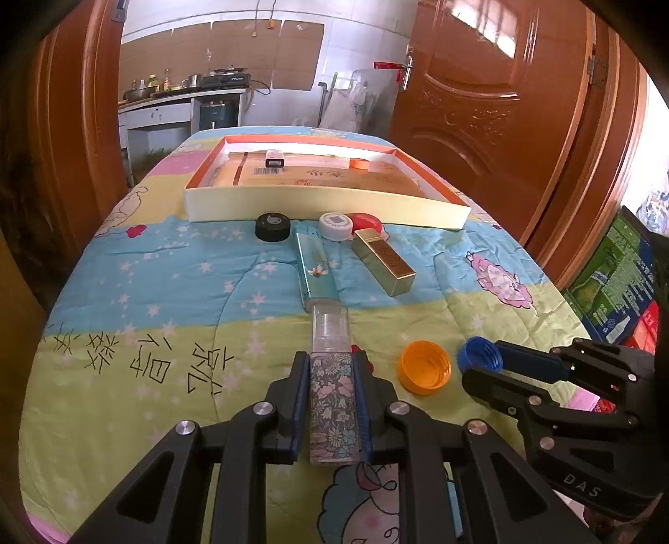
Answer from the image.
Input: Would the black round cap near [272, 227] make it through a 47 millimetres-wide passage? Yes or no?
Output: yes
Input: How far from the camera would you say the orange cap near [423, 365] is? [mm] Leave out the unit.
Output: 135
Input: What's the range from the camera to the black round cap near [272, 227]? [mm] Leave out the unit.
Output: 197
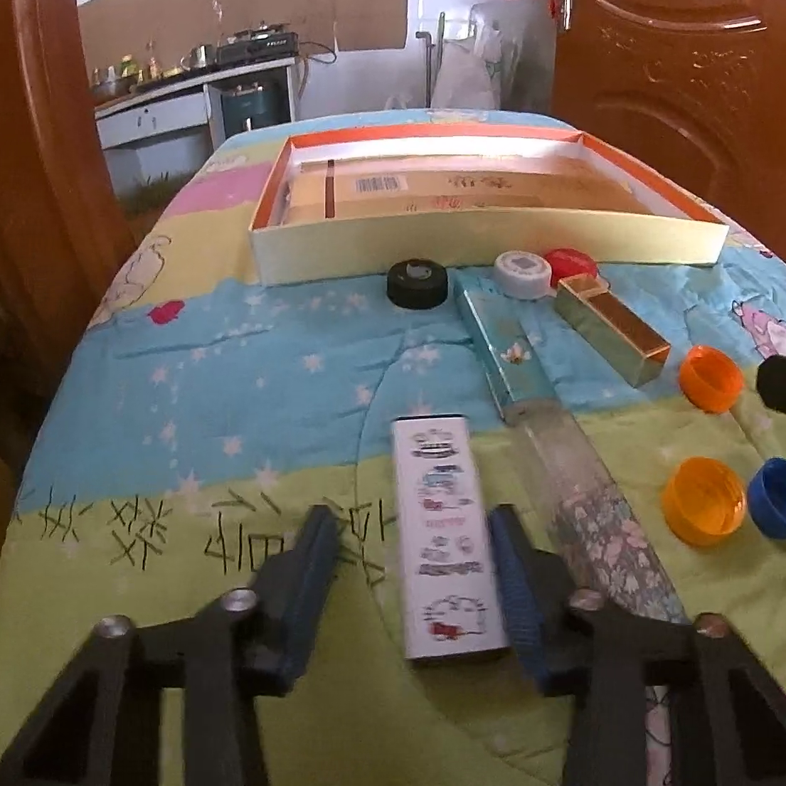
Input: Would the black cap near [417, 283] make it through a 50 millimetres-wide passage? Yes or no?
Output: yes
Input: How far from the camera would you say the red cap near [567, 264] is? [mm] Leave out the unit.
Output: 211
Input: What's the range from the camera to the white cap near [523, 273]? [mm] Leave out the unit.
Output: 201
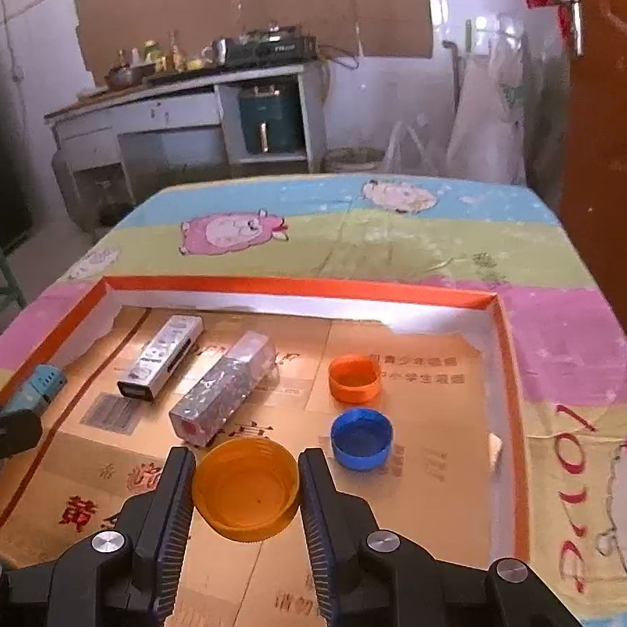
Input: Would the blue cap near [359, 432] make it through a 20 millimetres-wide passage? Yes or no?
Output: no
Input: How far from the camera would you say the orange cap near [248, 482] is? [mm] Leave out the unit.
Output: 118
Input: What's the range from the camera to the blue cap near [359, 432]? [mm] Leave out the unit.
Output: 204
